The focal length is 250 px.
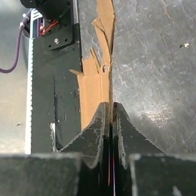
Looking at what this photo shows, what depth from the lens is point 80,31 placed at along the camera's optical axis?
0.51m

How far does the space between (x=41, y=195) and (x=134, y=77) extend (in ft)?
1.31

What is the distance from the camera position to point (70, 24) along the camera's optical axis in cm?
51.5

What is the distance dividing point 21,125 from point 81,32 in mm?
224

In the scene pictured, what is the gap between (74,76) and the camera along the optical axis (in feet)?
1.57

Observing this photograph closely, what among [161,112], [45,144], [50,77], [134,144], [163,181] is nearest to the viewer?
[163,181]

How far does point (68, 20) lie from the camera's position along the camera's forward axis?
1.706 ft

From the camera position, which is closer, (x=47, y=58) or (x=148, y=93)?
(x=148, y=93)

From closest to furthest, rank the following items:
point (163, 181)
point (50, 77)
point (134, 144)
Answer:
point (163, 181) < point (134, 144) < point (50, 77)

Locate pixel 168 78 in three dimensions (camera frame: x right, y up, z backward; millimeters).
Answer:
(116, 33, -396)

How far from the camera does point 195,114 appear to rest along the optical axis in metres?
0.36

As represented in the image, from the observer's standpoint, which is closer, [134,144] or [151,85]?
[134,144]

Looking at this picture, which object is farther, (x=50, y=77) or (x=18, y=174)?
(x=50, y=77)

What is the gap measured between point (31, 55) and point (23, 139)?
185mm

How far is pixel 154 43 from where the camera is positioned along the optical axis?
42.6 cm

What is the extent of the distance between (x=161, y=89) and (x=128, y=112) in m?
0.07

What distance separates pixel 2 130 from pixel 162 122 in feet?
1.06

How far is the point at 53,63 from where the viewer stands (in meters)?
0.51

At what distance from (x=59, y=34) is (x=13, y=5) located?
213 millimetres

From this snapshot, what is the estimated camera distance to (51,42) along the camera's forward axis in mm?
523

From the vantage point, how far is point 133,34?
0.45m

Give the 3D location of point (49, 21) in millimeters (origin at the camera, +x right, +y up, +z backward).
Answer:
(-107, 168, -535)

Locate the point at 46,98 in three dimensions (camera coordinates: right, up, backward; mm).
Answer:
(-101, 0, -490)
